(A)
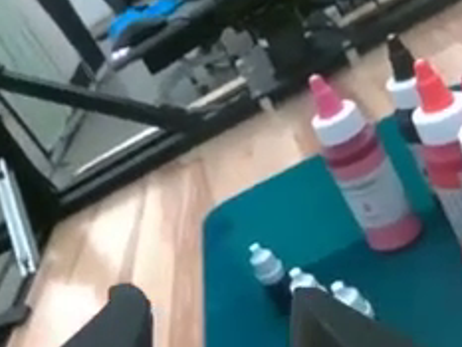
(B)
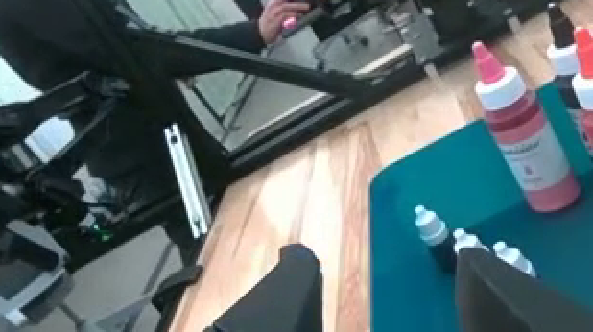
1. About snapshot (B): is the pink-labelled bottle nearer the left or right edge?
right
